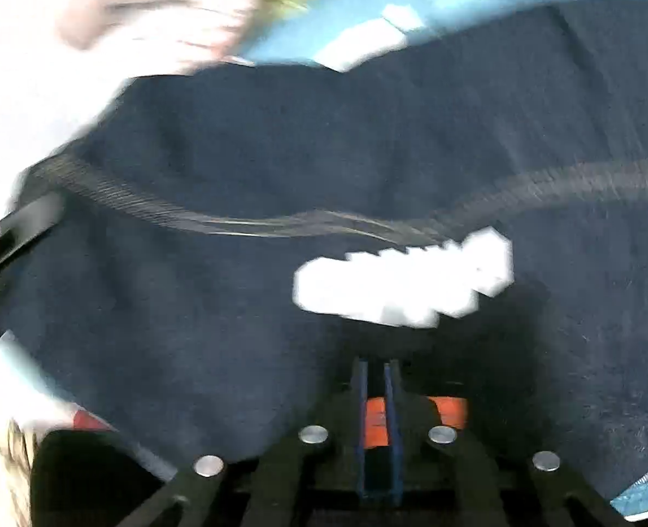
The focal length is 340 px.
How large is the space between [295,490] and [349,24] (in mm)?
447

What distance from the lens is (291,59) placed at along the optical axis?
0.375 metres

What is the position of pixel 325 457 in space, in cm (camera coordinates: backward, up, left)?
(-7.0, -4.6, 0.1)

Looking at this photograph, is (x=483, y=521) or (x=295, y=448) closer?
(x=483, y=521)

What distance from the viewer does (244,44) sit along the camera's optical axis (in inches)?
17.97

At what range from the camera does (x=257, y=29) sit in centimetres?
44.9

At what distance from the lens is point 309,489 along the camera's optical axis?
6.1 cm

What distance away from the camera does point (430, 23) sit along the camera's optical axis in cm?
25.9

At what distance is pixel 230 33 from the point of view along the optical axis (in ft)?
1.384

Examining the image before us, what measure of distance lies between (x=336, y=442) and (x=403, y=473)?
0.019m

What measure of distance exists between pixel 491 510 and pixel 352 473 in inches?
1.27

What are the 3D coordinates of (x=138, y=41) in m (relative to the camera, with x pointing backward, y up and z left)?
(-0.465, 0.424, 0.369)

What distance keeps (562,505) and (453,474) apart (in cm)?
2.6

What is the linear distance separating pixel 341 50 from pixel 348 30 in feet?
0.167

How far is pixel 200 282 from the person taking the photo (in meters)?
0.153

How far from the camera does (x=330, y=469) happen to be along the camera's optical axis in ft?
0.218

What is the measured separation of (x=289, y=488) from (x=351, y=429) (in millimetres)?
27

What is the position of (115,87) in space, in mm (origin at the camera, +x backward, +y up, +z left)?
(-523, 363, 437)

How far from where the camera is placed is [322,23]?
0.384 metres
